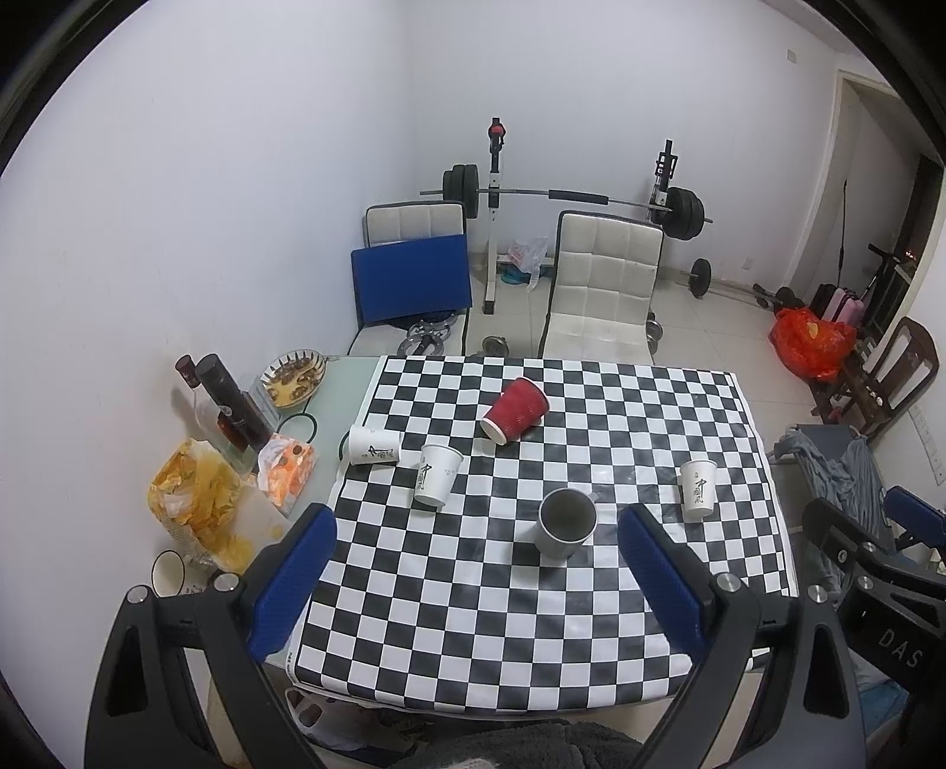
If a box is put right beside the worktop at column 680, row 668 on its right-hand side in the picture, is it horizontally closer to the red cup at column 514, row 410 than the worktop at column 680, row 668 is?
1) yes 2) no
2
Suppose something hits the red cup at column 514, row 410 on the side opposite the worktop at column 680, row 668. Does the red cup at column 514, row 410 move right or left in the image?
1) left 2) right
2
